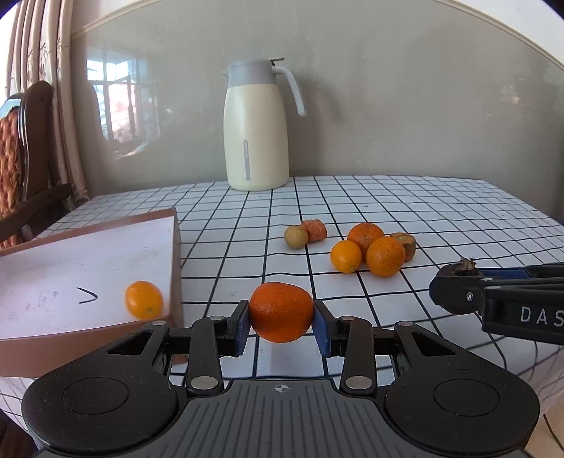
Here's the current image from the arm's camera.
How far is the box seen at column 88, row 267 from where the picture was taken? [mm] About 277 millimeters
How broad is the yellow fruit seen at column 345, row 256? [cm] About 3.2 centimeters
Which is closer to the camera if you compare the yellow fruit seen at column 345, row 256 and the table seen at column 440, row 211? The yellow fruit
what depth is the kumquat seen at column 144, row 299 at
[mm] About 190 millimeters
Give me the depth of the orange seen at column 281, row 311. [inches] About 5.2 inches
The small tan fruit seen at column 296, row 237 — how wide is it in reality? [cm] About 2.8 centimeters
